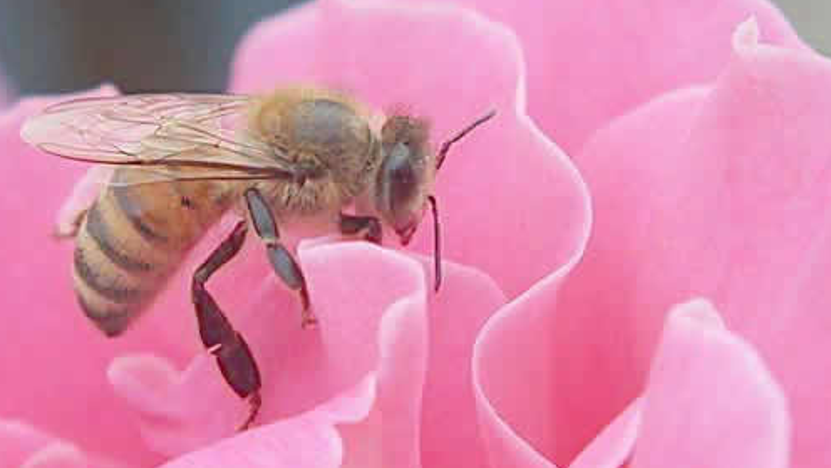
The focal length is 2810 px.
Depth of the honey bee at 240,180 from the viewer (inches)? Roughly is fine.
Approximately 3 in.
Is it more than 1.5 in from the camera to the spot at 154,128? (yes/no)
Yes.
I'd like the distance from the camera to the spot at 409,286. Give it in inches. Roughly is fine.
Approximately 3 in.
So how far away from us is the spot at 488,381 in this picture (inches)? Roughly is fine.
Approximately 3 in.
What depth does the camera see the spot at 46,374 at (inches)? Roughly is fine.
Approximately 3 in.
